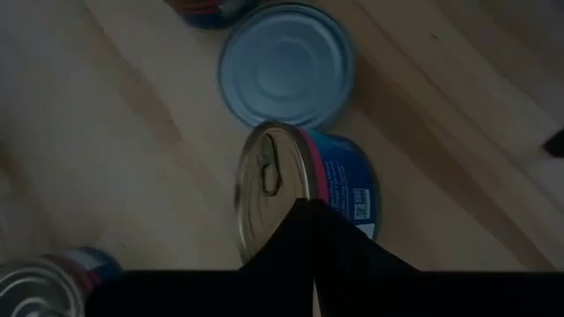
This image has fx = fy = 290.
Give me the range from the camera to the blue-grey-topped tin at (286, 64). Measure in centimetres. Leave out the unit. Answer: 17.4
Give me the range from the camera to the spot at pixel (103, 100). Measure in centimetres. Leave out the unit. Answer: 22.4
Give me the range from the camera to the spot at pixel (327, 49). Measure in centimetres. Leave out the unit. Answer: 17.0
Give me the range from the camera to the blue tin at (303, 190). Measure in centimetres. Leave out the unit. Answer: 12.0
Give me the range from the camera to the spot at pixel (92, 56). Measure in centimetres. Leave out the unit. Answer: 22.9
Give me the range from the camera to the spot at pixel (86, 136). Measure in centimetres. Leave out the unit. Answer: 22.3
